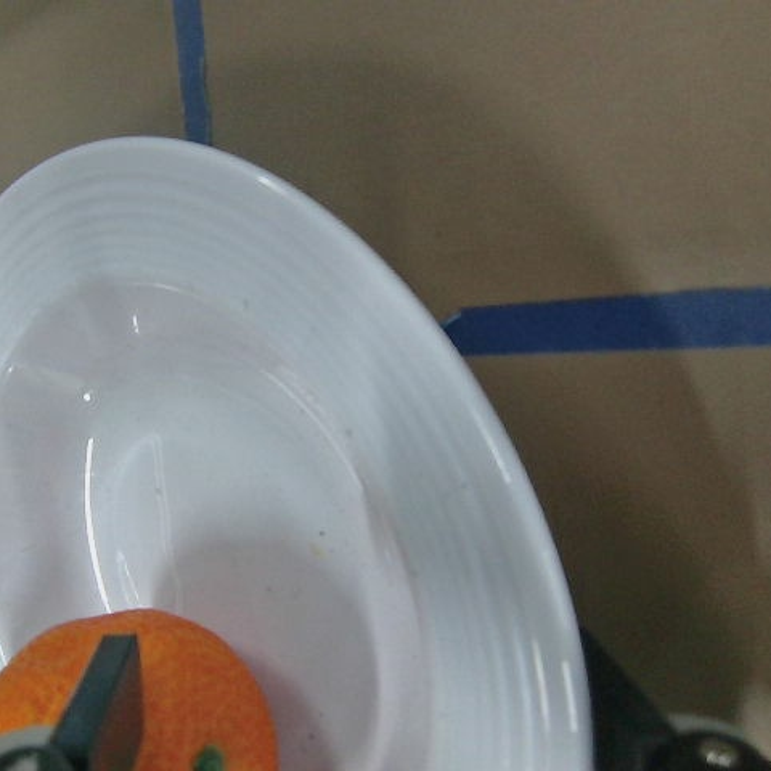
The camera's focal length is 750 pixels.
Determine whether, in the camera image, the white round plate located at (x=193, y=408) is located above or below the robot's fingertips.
above
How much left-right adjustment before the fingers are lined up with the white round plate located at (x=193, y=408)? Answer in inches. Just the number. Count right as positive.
-1.4
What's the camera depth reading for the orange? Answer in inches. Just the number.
6.6
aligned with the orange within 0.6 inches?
no
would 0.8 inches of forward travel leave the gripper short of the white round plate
yes
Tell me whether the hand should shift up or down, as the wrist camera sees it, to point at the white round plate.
up
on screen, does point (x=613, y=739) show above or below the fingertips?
below
